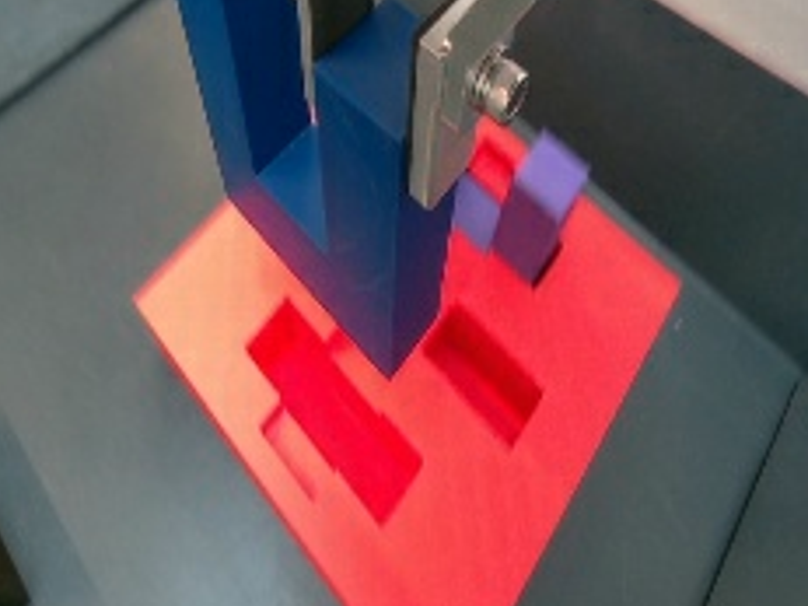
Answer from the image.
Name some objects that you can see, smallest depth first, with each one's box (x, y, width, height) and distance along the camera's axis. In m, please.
- purple block: [493, 133, 95, 151]; 0.286 m
- purple block: [455, 175, 45, 77]; 0.354 m

